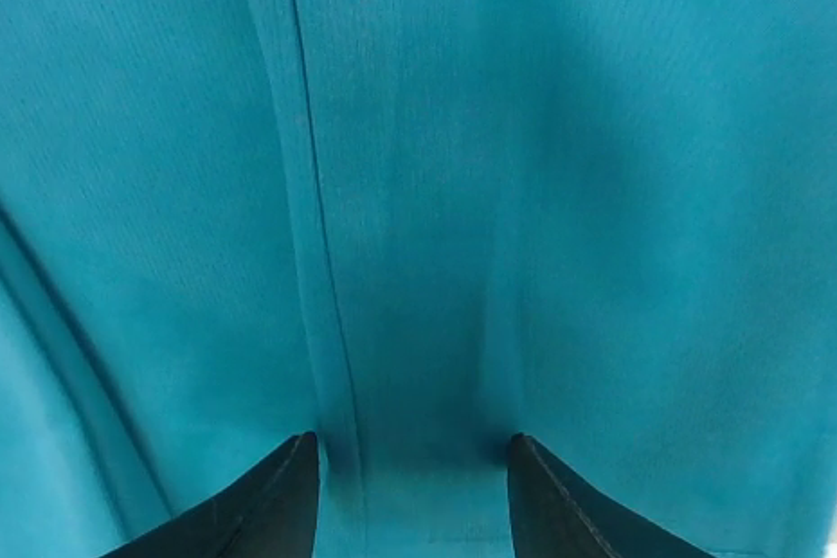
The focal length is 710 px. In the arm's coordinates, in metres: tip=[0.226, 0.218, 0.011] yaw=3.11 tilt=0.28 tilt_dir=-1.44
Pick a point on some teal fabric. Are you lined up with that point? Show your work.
Teal fabric: pixel (422, 193)
Going straight down, the gripper lands at: (411, 445)
Error right in the image ≈ 0.002 m
Error up in the image ≈ 0.056 m
Image right, in the arm's axes = (cos(yaw), sin(yaw)) = (cos(3.11), sin(3.11)) = (-1.000, 0.032)
Image up, in the arm's axes = (-sin(yaw), cos(yaw)) = (-0.032, -1.000)
Move = error right × image right + error up × image up = 0.002 × (-1.000, 0.032) + 0.056 × (-0.032, -1.000) = (-0.004, -0.056) m
New position = tip + move = (0.226, 0.218) + (-0.004, -0.056) = (0.222, 0.162) m
Length of the move = √((-0.004)² + (-0.056)²) = 0.056 m
Lined up (within 0.02 m)? 0.056 ≥ 0.02, so no
